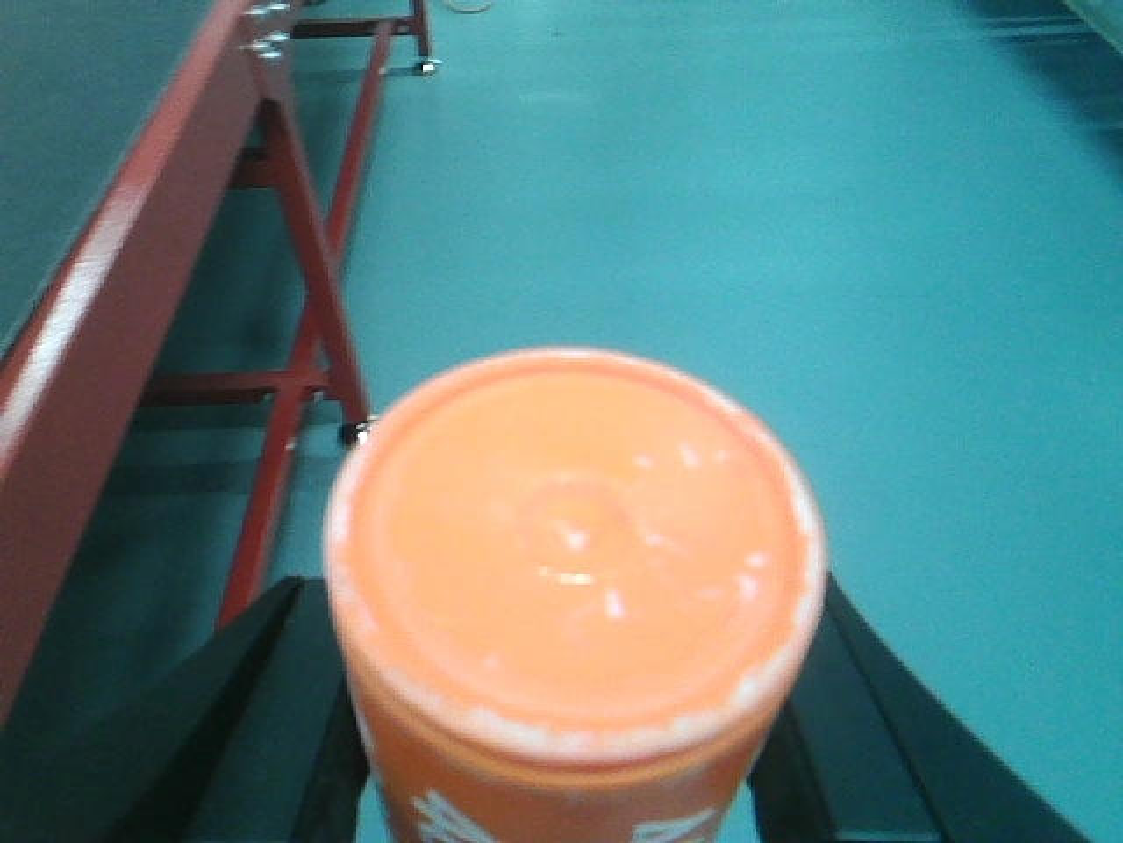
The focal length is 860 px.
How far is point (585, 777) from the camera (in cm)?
8.2
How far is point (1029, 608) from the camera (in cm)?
127.2
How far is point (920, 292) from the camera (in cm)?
179.5
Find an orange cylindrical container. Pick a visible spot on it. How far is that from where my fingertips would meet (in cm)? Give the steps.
Where the fingertips would meet: pixel (543, 599), depth ≈ 12.0 cm
Orange cylindrical container: pixel (576, 547), depth ≈ 9.4 cm
Forward = object depth - fingertip depth = 9.4 - 12.0 = -2.6 cm
Right of the fingertips ≈ 0.4 cm
Down from the fingertips ≈ -1.2 cm
Straight-line distance = sqrt(forward^2 + right^2 + down^2) = sqrt((-2.6)^2 + 0.4^2 + (-1.2)^2) = 2.9 cm
